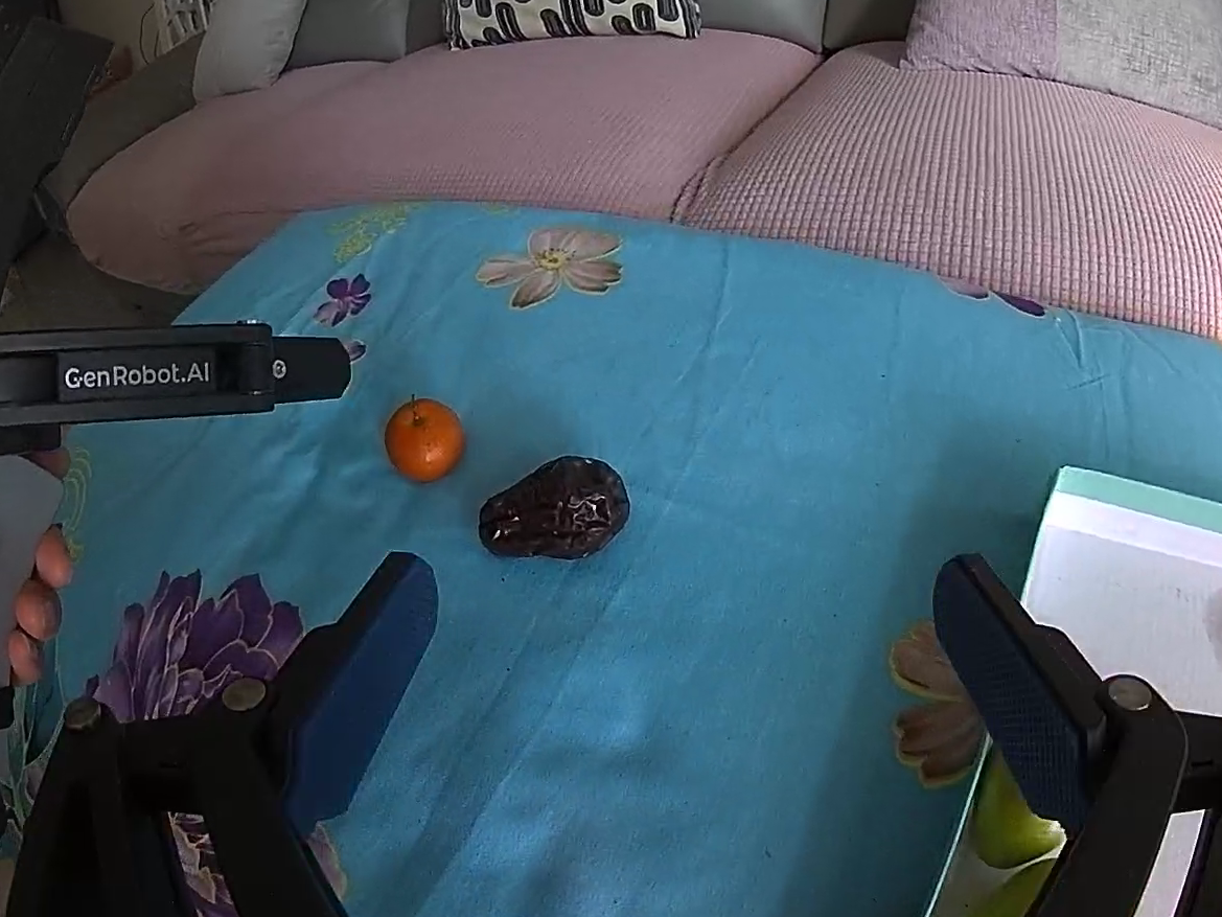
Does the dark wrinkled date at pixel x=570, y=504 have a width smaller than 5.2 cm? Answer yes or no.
Yes.
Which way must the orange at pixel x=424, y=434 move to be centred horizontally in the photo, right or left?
Right.
